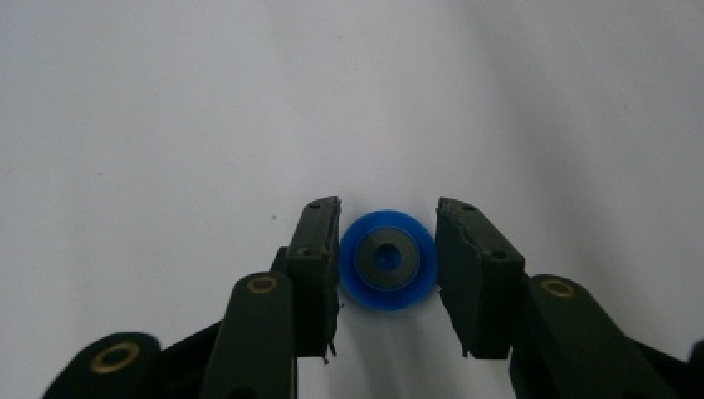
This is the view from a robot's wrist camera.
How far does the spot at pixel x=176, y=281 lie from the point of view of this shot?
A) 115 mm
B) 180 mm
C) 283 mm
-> A
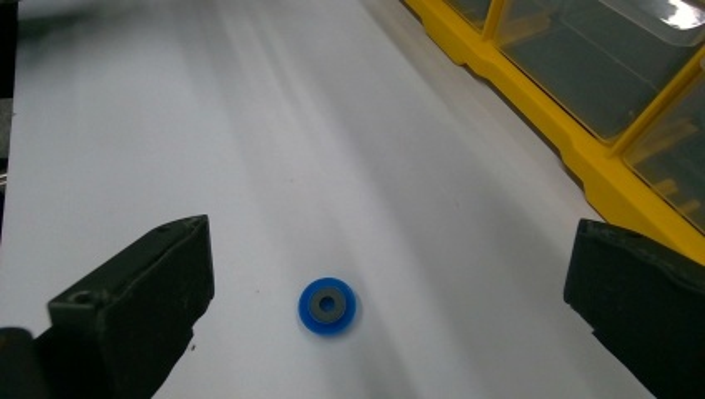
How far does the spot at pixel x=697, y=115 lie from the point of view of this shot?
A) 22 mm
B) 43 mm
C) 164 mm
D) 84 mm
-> C
